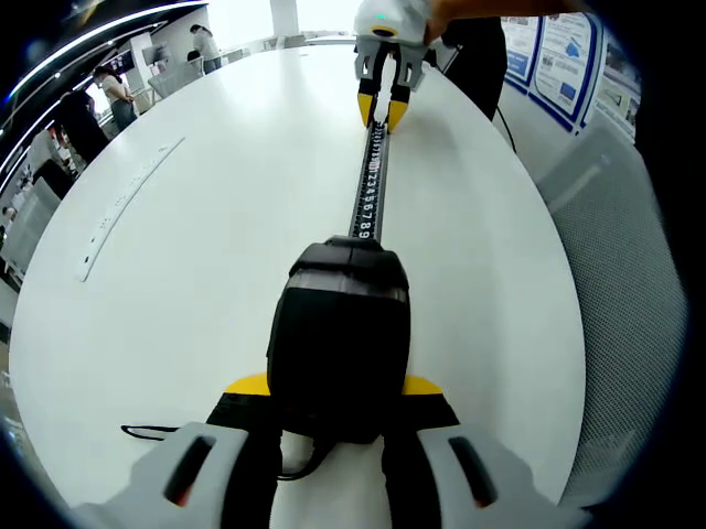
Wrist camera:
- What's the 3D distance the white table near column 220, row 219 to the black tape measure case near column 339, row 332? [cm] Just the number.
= 17.4
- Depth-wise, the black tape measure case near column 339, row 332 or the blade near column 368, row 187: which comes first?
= black tape measure case
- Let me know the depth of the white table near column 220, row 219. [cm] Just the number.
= 19.1
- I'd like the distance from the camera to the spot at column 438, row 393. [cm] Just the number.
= 8.0
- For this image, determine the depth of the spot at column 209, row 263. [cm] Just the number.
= 16.7
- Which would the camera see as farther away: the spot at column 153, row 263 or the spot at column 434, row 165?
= spot at column 434, row 165
